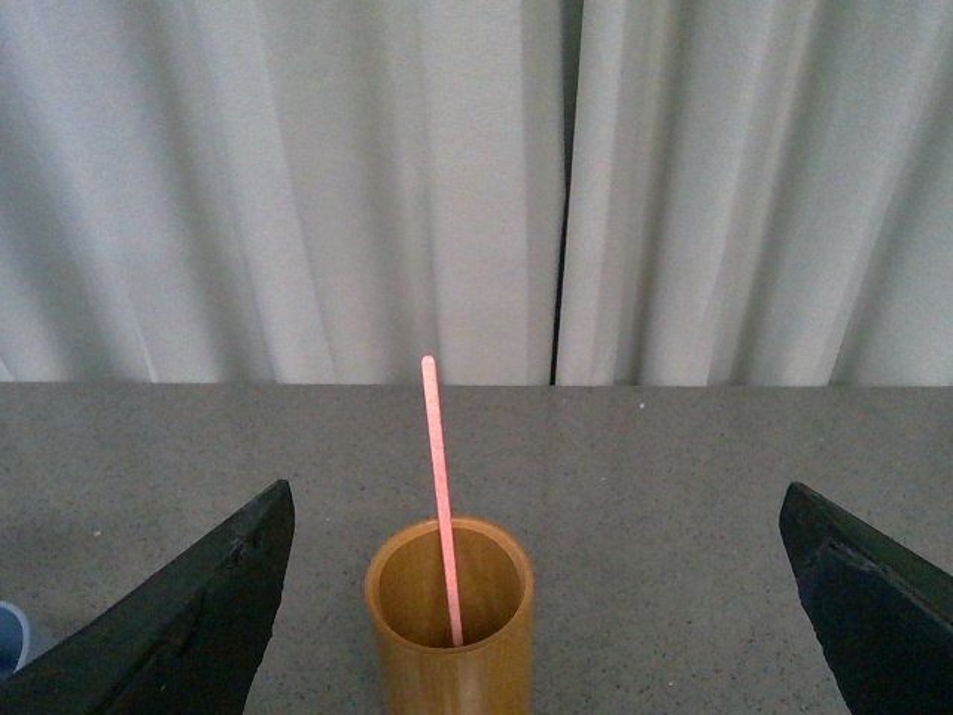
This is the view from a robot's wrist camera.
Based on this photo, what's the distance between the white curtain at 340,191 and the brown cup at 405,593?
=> approximately 40.2 cm
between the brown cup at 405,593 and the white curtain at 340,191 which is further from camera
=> the white curtain
